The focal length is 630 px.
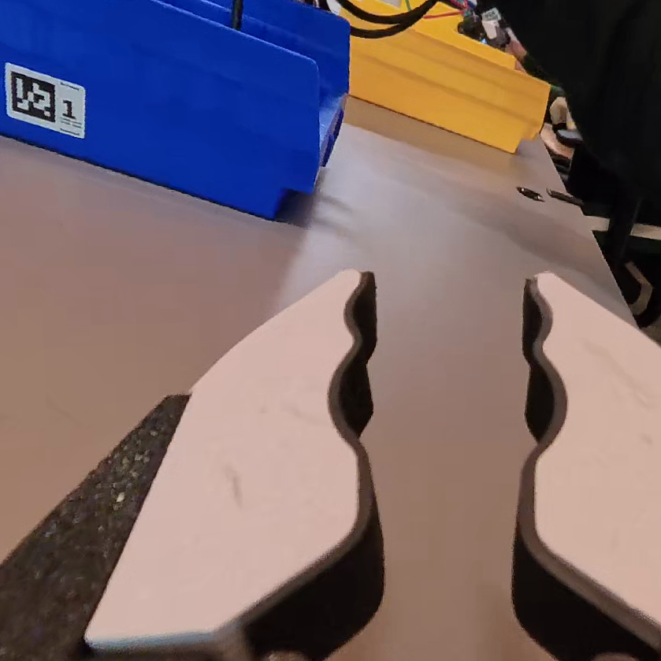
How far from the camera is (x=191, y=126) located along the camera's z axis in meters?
0.392

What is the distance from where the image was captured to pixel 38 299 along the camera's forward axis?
0.286m

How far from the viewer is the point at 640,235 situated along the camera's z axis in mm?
1163

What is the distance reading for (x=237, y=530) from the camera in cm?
7.6

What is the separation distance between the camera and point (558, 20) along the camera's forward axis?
37.3cm

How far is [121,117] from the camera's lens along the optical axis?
401 millimetres

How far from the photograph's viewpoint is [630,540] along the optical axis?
6.6 centimetres
